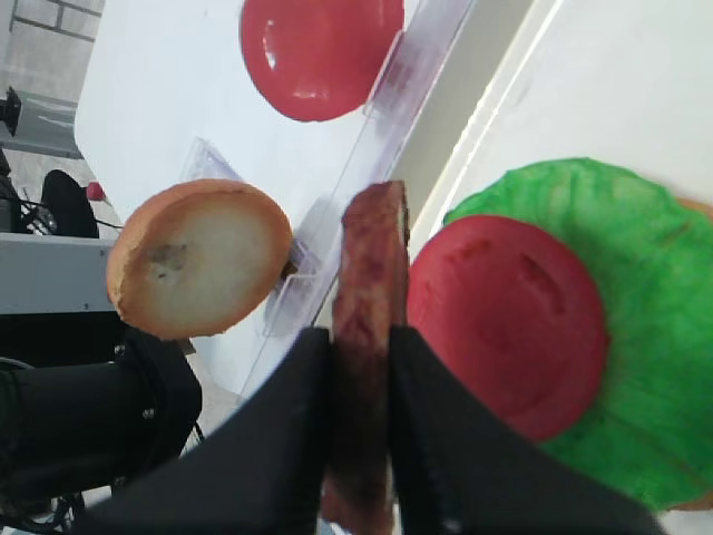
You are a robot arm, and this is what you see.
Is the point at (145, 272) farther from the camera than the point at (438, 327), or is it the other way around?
The point at (145, 272)
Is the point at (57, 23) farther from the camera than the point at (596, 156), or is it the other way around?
The point at (57, 23)
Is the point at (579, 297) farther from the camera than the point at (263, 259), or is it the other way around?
The point at (263, 259)
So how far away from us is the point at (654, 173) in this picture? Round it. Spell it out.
Eighteen centimetres
